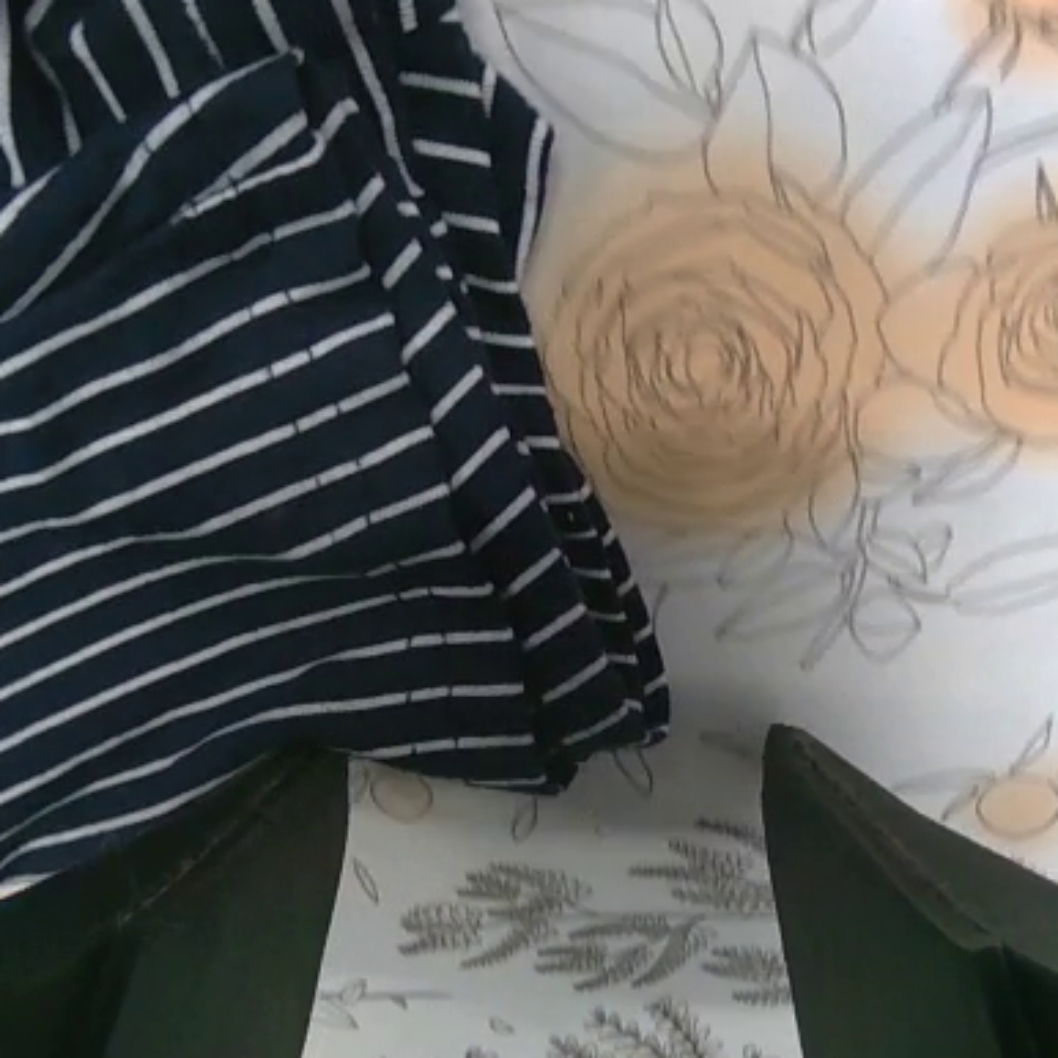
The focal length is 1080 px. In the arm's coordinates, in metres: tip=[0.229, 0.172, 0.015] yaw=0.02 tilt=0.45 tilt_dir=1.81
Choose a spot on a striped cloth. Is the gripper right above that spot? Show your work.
Striped cloth: pixel (127, 461)
Going straight down, the gripper lands at: (552, 756)
Error right in the image ≈ -0.050 m
Error up in the image ≈ 0.043 m
Image right, in the arm's axes = (cos(yaw), sin(yaw)) = (cos(0.02), sin(0.02)) = (1.000, 0.020)
Image up, in the arm's axes = (-sin(yaw), cos(yaw)) = (-0.020, 1.000)
Move = error right × image right + error up × image up = -0.050 × (1.000, 0.020) + 0.043 × (-0.020, 1.000) = (-0.051, 0.042) m
New position = tip + move = (0.229, 0.172) + (-0.051, 0.042) = (0.178, 0.214) m
Length of the move = √((-0.051)² + 0.042²) = 0.066 m
Lined up (within 0.02 m)? 0.066 ≥ 0.02, so no
